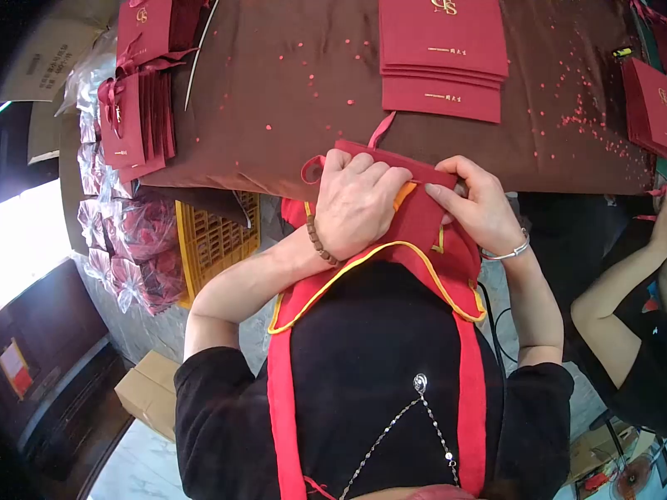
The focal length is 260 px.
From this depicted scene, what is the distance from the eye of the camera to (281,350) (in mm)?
195

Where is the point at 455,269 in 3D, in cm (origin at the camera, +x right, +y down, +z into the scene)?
(15.9, 2.6, 30.9)

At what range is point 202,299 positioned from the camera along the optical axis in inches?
10.60

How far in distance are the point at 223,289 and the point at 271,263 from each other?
64 millimetres

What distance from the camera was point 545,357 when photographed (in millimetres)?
208

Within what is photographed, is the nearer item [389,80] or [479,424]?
[479,424]

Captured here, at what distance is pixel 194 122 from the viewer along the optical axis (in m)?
0.29

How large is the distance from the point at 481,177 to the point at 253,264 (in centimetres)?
24.8

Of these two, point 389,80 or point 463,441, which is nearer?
point 463,441

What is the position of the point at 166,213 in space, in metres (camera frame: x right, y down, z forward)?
(-0.363, -0.079, 0.465)

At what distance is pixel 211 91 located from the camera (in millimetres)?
272

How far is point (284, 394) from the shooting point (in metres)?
0.16

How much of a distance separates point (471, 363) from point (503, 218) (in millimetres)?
136

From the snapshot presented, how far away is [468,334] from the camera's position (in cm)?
17.6

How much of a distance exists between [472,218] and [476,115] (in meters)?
0.13

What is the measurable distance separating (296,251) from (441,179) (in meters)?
0.17

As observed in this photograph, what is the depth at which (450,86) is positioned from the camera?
0.22 meters

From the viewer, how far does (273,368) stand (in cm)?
18.5

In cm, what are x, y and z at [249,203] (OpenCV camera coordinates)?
(-29.2, -15.8, 84.5)

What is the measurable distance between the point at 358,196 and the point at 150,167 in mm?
317
